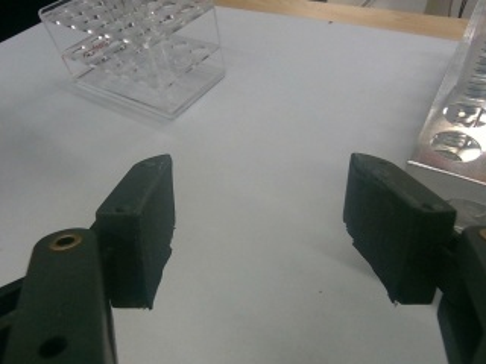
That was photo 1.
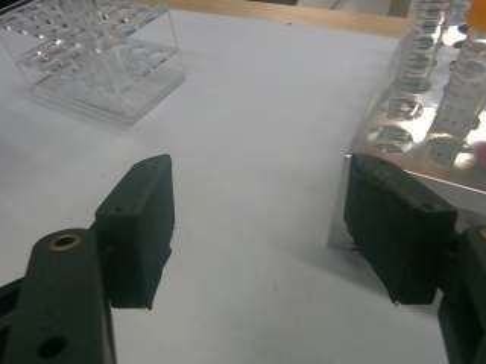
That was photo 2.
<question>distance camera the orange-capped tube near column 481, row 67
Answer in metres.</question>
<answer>Roughly 0.122 m</answer>
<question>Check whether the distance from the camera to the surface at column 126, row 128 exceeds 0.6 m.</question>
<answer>No</answer>
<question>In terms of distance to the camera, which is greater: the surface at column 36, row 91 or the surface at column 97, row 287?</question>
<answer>The surface at column 36, row 91</answer>
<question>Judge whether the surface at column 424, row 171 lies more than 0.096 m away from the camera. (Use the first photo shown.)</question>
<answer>Yes</answer>
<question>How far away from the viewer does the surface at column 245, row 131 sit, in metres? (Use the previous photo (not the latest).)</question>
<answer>Roughly 0.274 m</answer>
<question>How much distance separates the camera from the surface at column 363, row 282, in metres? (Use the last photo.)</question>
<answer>Roughly 0.180 m</answer>
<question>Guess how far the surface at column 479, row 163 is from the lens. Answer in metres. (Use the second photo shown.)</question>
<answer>Roughly 0.132 m</answer>
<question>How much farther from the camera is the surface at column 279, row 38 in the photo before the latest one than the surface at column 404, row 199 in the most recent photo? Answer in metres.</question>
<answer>0.298 m</answer>
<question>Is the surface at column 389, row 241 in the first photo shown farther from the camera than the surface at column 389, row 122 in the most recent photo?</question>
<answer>No</answer>
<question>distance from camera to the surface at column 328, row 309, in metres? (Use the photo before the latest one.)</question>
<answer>Roughly 0.173 m</answer>
